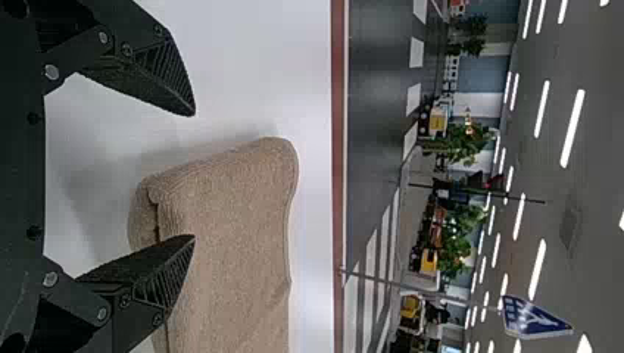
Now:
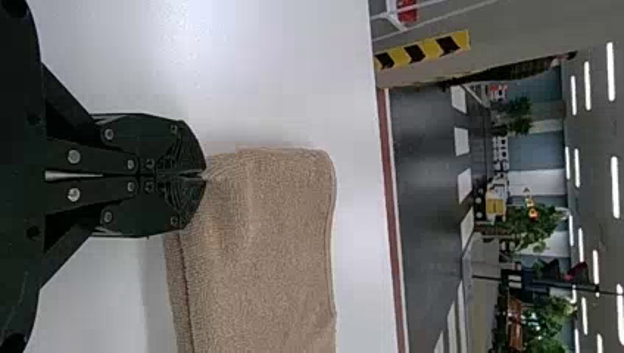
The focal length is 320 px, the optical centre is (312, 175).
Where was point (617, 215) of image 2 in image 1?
[537, 135]
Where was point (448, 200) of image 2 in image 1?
[395, 113]
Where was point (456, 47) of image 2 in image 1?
out of view
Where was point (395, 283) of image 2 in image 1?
[338, 182]
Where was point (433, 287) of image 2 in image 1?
[373, 190]
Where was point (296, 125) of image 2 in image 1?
out of view
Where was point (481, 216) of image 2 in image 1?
[424, 132]
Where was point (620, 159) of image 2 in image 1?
[551, 83]
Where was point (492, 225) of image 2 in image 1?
[432, 140]
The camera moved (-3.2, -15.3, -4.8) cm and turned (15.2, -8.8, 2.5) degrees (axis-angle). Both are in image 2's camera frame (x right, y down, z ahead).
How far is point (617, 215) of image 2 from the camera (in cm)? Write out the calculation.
Same point in image 1: (537, 135)
Lens distortion: small
Without the rotation = (537, 135) rotated by (-15.2, 8.8, -2.5) degrees = (619, 209)
Shift in y = 209 - 215 = -6 px, too small to triangulate
Depth: about 658.1 cm
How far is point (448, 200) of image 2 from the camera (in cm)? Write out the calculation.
Same point in image 1: (395, 113)
Lens distortion: small
Without the rotation = (395, 113) rotated by (-15.2, 8.8, -2.5) degrees = (447, 193)
Shift in y = 193 - 200 = -7 px, too small to triangulate
Depth: about 526.8 cm
